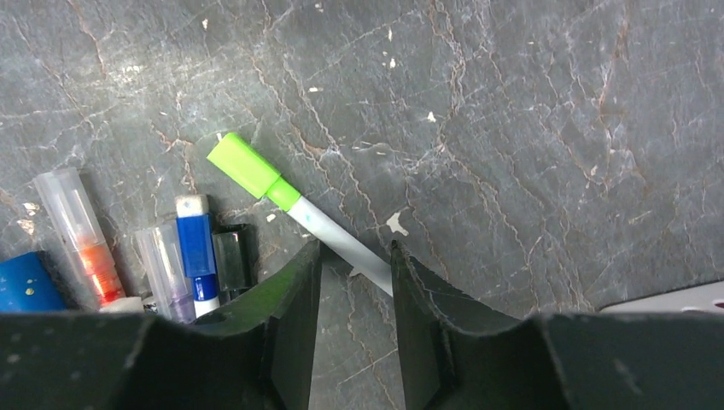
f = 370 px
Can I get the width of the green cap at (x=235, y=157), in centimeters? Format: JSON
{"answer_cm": 1.3}

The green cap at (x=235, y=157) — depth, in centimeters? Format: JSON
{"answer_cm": 13.5}

